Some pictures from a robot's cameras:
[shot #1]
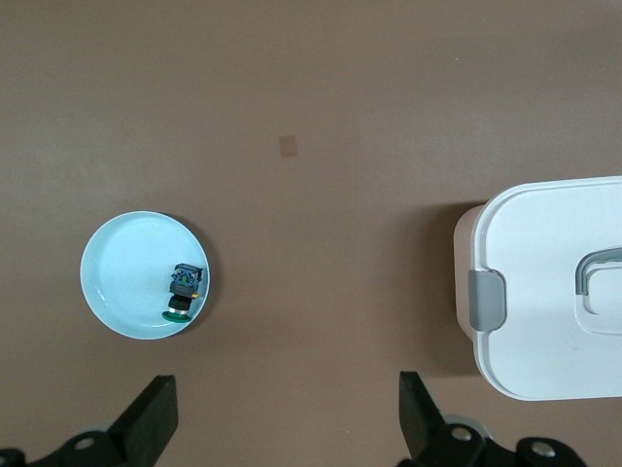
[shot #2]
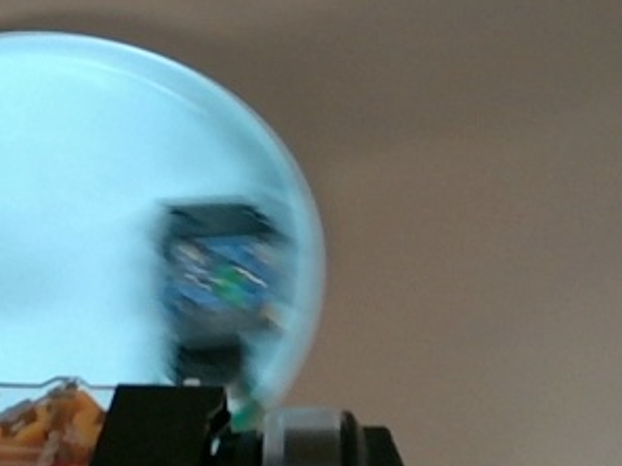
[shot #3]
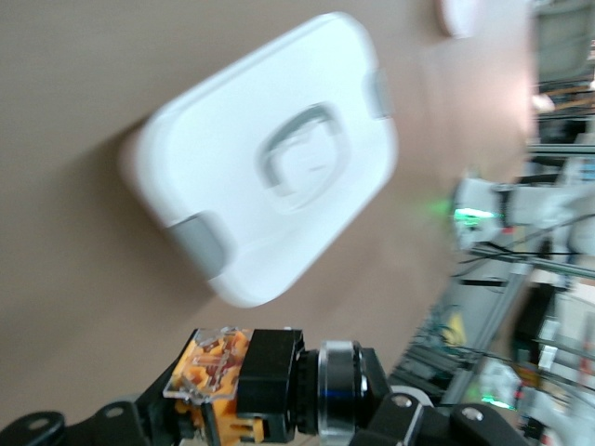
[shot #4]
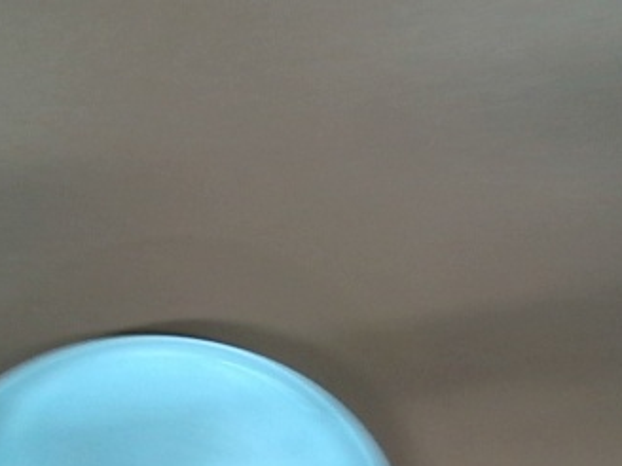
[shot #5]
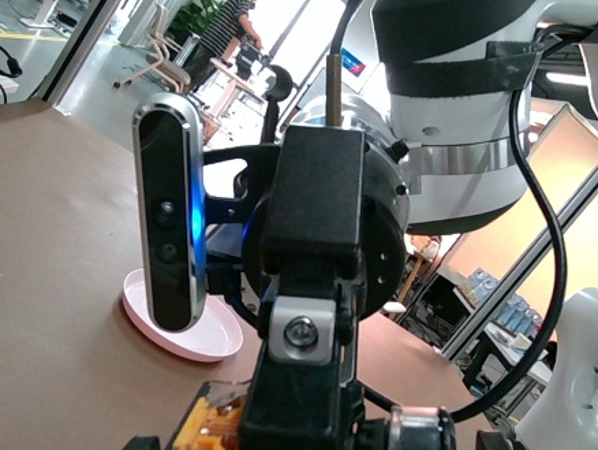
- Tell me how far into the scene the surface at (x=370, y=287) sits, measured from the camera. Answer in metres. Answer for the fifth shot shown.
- 0.227 metres
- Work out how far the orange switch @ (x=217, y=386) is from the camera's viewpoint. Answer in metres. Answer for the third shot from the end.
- 0.116 metres
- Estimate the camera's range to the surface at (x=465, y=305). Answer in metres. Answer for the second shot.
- 0.346 metres
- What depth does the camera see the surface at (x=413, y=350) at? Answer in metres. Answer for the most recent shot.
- 1.411 metres
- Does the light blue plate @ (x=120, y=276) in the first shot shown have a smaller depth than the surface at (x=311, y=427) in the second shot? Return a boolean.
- false
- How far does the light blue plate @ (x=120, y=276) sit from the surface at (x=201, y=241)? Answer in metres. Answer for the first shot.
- 0.130 metres
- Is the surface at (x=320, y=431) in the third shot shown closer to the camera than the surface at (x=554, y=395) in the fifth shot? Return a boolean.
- true
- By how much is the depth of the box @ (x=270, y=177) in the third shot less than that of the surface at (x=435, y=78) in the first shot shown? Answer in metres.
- 0.135 metres
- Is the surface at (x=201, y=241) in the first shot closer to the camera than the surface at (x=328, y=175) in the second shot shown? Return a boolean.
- false
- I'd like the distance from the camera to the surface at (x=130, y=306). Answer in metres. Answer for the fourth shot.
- 0.271 metres
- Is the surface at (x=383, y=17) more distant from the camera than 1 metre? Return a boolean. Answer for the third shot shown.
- false
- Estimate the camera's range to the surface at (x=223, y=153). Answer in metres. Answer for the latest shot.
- 0.232 metres
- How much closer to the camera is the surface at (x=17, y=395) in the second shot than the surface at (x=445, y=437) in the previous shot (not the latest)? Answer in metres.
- 0.153 metres
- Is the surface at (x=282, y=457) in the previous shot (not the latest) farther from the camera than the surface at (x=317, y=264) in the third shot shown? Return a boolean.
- false
